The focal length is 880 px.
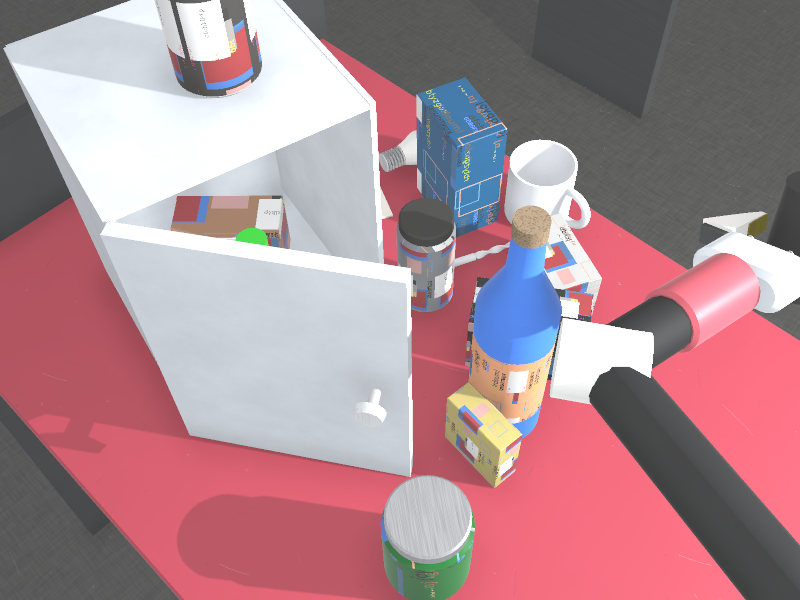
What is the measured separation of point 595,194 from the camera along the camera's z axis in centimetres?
209.4

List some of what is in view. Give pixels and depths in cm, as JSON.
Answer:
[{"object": "mug", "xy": [544, 171], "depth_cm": 108.8}, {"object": "box", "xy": [460, 153], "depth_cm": 95.4}]

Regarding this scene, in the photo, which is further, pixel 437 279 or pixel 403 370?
pixel 437 279

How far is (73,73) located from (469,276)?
483mm

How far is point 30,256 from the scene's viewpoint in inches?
41.84

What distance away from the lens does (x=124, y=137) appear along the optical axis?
716 mm

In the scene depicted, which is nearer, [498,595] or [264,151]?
[264,151]

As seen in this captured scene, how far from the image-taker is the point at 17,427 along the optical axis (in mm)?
1296

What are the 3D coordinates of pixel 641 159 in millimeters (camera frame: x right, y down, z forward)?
(590, -344, 2160)

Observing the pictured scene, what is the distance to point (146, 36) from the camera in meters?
0.792

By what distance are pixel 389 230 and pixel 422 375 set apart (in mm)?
210

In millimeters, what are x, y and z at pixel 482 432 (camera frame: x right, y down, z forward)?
(77, 123, 823)

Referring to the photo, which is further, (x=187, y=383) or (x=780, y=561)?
(x=187, y=383)

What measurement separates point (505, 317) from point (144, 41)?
1.322 ft

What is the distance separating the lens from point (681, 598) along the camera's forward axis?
81.0cm

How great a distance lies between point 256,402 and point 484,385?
21.4 centimetres

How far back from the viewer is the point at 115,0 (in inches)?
101.49

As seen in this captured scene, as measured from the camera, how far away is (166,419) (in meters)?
0.928
